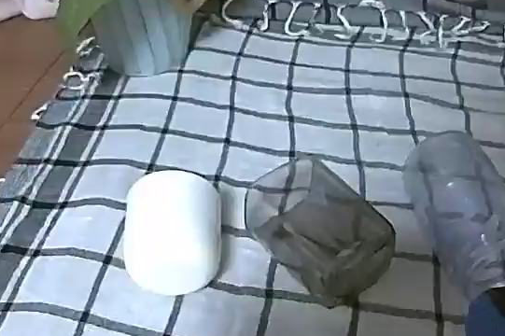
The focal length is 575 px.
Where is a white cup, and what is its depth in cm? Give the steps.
Position in the image: (170, 229)
Opposite edges: (172, 170), (172, 295)
Apparent span = 295 − 170 = 125 px
Actual span ≈ 8.5 cm
Distance = focal length × actual span ÷ apparent span = 575 × 8.5 ÷ 125 = 39.1 cm
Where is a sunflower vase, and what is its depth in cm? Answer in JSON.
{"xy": [143, 28], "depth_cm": 57.8}
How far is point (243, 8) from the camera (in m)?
0.688
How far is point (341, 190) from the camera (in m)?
0.389
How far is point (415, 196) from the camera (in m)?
0.408
